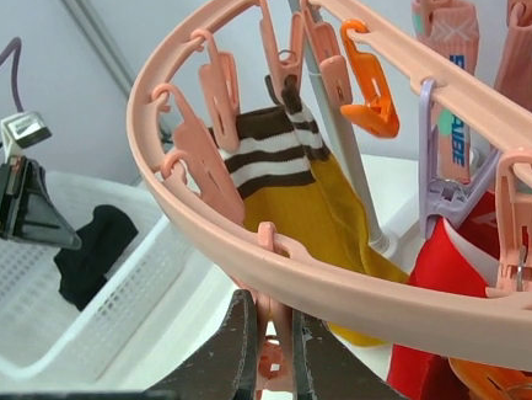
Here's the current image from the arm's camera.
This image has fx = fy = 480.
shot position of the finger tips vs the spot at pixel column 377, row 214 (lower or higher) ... lower
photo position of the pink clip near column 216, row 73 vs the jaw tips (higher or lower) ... higher
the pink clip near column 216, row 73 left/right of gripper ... left
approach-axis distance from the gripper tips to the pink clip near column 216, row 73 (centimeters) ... 12.5
